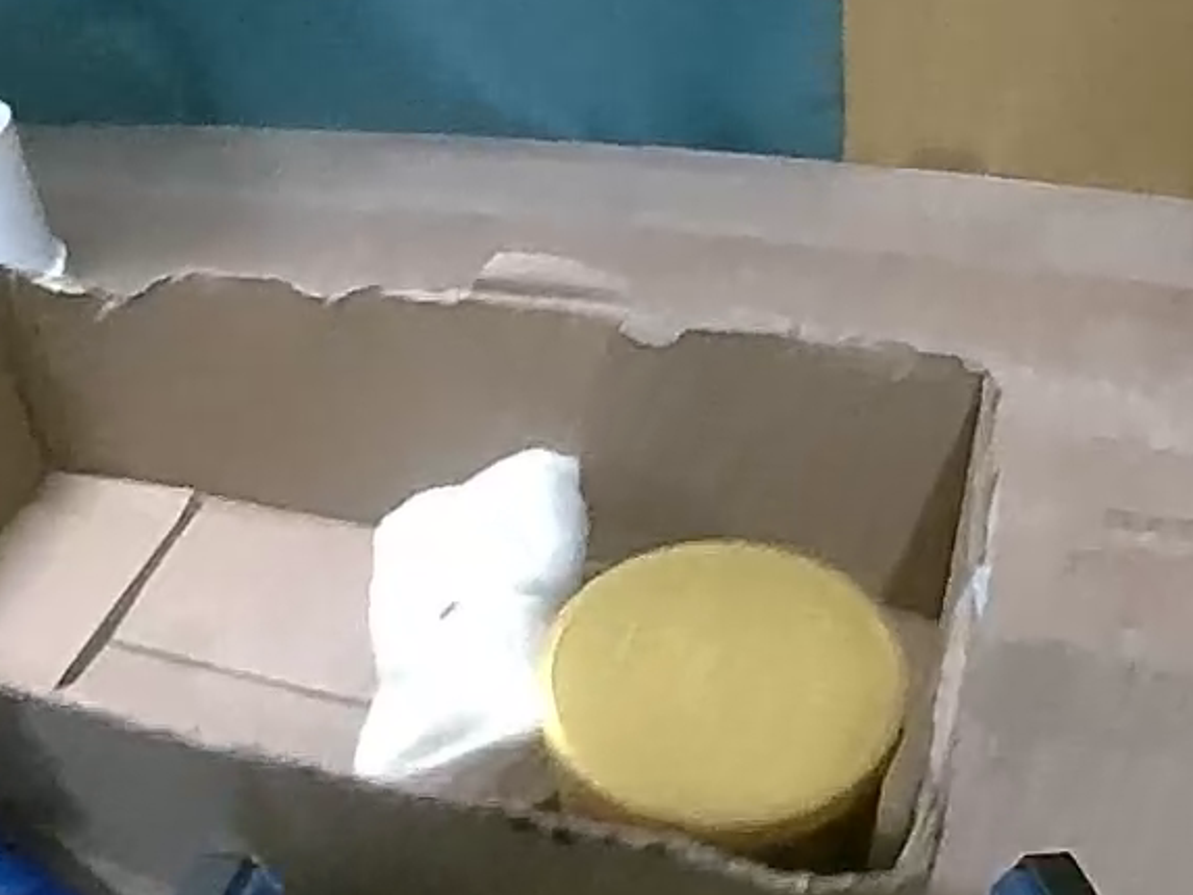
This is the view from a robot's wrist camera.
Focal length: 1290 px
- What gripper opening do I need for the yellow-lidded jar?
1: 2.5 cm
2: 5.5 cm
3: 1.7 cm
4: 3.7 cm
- 2
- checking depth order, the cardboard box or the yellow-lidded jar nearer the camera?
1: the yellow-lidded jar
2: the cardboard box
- 1
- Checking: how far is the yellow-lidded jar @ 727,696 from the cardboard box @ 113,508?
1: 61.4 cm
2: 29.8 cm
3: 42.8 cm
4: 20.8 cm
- 4
